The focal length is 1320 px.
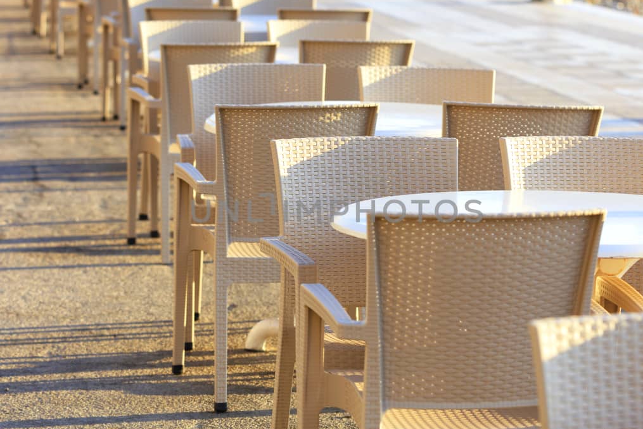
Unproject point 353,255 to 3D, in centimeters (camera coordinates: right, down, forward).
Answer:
(9, 12, 372)

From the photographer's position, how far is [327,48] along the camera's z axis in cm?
599

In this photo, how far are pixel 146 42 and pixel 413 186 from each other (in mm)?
3109

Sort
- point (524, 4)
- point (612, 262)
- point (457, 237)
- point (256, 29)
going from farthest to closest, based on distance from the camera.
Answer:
point (524, 4) → point (256, 29) → point (612, 262) → point (457, 237)

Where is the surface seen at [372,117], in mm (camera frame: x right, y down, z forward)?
(166, -316, 4294)

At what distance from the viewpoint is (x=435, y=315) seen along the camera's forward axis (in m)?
2.79

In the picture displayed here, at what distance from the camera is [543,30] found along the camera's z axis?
1366 cm

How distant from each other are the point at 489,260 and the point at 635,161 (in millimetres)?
1365

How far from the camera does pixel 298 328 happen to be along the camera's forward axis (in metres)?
3.36

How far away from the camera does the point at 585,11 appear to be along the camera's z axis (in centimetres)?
1558

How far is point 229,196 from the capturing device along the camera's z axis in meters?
4.35

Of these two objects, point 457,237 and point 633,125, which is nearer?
point 457,237

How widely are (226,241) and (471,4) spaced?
1252 cm

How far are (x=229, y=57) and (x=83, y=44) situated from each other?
17.8 feet

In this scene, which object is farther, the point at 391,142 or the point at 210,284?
the point at 210,284

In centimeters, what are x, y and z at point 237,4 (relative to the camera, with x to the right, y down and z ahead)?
(-51, -128, 805)

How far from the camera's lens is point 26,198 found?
7.41 meters

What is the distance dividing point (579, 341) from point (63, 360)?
3.08 meters

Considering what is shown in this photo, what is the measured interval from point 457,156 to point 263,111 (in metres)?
0.80

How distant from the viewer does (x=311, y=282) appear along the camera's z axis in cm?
348

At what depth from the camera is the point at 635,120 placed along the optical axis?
8.66 metres

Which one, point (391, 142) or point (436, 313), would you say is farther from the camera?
point (391, 142)

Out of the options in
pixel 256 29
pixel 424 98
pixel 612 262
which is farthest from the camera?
pixel 256 29
